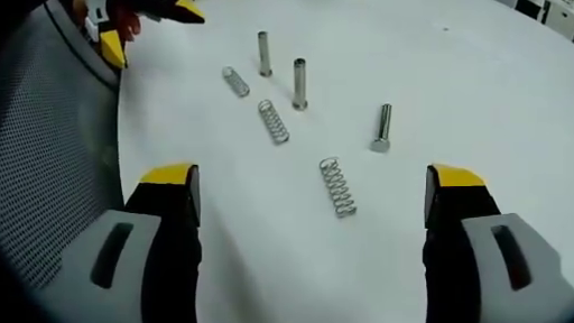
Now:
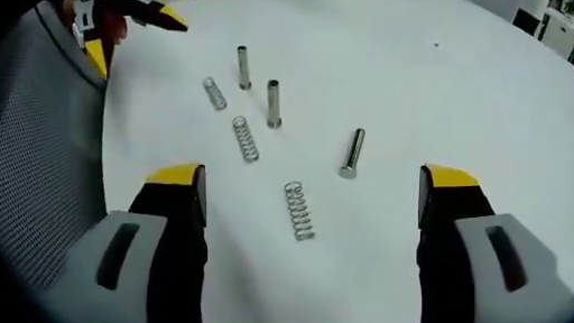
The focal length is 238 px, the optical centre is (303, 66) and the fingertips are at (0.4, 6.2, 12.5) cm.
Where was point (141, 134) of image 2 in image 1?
[159, 128]
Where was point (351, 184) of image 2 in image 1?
[384, 157]
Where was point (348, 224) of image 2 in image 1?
[387, 196]
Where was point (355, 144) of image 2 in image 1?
[384, 118]
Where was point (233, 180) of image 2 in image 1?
[262, 163]
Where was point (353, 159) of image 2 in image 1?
[384, 133]
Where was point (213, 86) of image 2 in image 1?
[233, 75]
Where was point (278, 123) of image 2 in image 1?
[304, 105]
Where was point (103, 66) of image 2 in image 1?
[121, 56]
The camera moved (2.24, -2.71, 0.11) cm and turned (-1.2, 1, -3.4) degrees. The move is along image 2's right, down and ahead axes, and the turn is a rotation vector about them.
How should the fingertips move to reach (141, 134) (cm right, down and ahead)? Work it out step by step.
Match in image 1: (159, 128)
Lens distortion: too large to triangulate
Depth ≈ 22.5 cm
Right of the camera ≈ -19.1 cm
Down from the camera ≈ 8.0 cm
Offset = (right, down, depth) - fingertips = (-19.1, 8.0, 22.5) - (0.4, 6.2, 12.5) = (-19.5, 1.8, 10.0) cm
If I closed now, would that point be between the fingertips? no
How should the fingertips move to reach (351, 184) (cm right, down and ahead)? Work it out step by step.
Match in image 1: (384, 157)
Lens distortion: too large to triangulate
Depth ≈ 20.0 cm
Right of the camera ≈ 4.5 cm
Down from the camera ≈ 11.1 cm
Offset = (right, down, depth) - fingertips = (4.5, 11.1, 20.0) - (0.4, 6.2, 12.5) = (4.1, 4.9, 7.5) cm
If I closed now, would that point be between the fingertips? no
